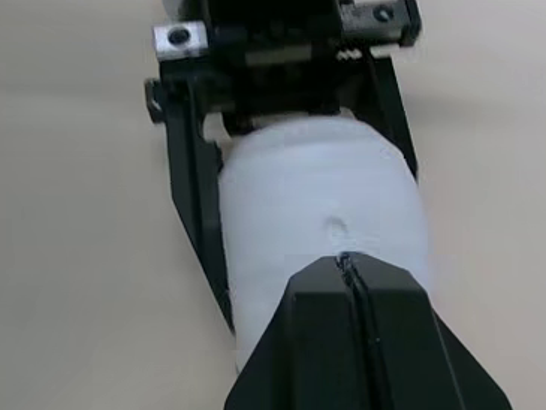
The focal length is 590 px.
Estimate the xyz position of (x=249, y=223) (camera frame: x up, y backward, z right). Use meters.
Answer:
(-0.004, -0.136, -0.005)

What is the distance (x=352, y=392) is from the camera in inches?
2.36

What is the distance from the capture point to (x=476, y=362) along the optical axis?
0.07 meters

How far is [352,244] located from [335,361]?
6.8 cm

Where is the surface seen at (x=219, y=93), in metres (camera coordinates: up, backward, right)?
(0.033, -0.179, -0.016)

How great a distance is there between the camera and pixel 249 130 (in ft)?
0.65

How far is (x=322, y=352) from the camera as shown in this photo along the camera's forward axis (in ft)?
0.21

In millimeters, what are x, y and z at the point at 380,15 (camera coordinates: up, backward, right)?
(56, -174, 32)

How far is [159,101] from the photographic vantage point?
18.0 centimetres

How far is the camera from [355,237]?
0.13m

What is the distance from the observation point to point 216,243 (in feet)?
0.53

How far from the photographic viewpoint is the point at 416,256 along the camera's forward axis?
0.13m

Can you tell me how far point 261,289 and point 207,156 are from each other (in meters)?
0.05

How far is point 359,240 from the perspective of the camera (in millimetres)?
130
